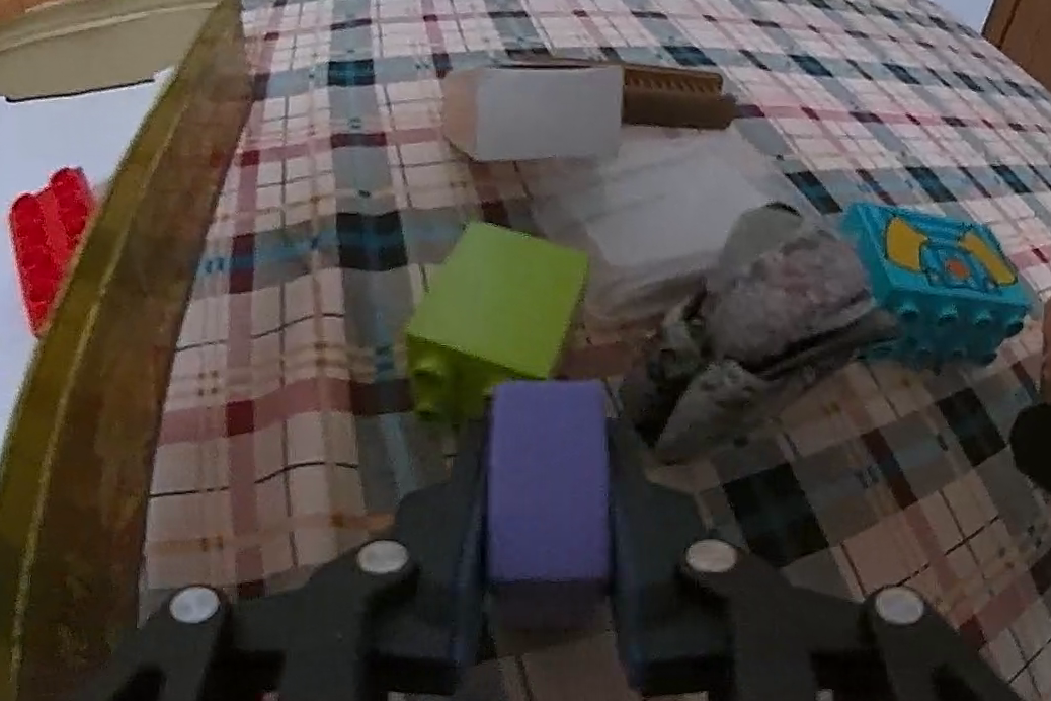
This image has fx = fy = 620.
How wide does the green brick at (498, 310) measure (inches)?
1.2 inches
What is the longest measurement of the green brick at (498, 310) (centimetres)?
4.6 centimetres
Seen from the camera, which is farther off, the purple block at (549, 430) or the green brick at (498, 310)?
The green brick
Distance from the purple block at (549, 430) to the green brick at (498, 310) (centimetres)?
3.4 centimetres
